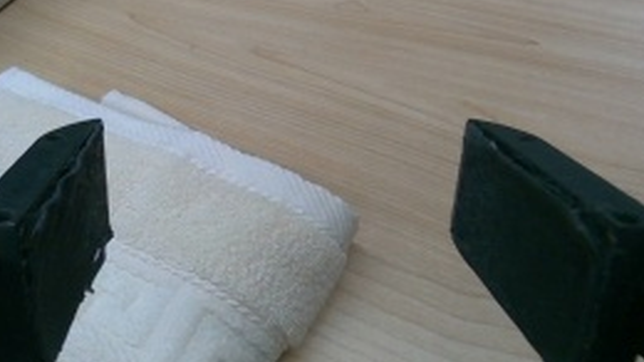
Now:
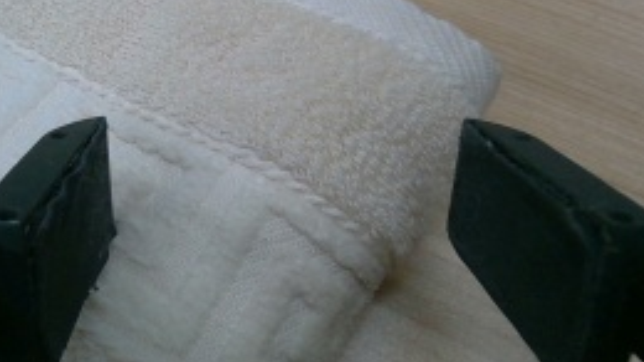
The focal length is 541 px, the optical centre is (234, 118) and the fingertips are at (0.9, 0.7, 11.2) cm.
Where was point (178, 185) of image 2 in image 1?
[152, 295]
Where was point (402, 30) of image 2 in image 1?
[290, 194]
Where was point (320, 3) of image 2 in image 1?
[241, 178]
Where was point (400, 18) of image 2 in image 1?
[289, 186]
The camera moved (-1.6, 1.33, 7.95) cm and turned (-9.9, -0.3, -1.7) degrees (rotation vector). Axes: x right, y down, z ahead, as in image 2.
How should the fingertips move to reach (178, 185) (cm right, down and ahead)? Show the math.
In image 1: (152, 295)
Lens distortion: small
Without the rotation = (152, 295) rotated by (9.9, 0.3, 1.7) degrees = (154, 194)
Shift in x = 154 − 178 = -24 px
Pixels from centre = 154 − 234 = -80 px
Depth = (focal length × move right − pixels from centre × move ahead) ÷ shift = (541 × (-1.6) − (-80) × 7.95) ÷ (-24) = (-865.6 − (-636)) ÷ (-24) = -229.6 ÷ (-24) = 9.6 cm
Right of the camera = (x − centre x) × depth ÷ focal length = (178 − 234) × 9.6 ÷ 541 = -1.0 cm
Down from the camera = (y − centre y) × depth ÷ focal length = (185 − 118) × 9.6 ÷ 541 = 1.2 cm
From the fingertips = (right, down, depth) − fingertips = (-1.0, 1.2, 9.6) − (0.9, 0.7, 11.2) = (-1.9, 0.5, -1.6) cm
Between the fingers? yes
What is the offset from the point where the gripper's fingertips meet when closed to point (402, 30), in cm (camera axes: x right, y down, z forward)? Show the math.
In image 1: (290, 194)
Lens distortion: small
Without the rotation = (290, 194) rotated by (9.9, 0.3, 1.7) degrees = (291, 102)
Shift in x = 291 − 402 = -111 px
Pixels from centre = 291 − 234 = 57 px
Depth = (focal length × move right − pixels from centre × move ahead) ÷ shift = (541 × (-1.6) − 57 × 7.95) ÷ (-111) = (-865.6 − 453.15) ÷ (-111) = -1318.75 ÷ (-111) = 11.9 cm
Right of the camera = (x − centre x) × depth ÷ focal length = (402 − 234) × 11.9 ÷ 541 = 3.7 cm
Down from the camera = (y − centre y) × depth ÷ focal length = (30 − 118) × 11.9 ÷ 541 = -1.9 cm
From the fingertips = (right, down, depth) − fingertips = (3.7, -1.9, 11.9) − (0.9, 0.7, 11.2) = (2.8, -2.6, 0.7) cm
Between the fingers? no
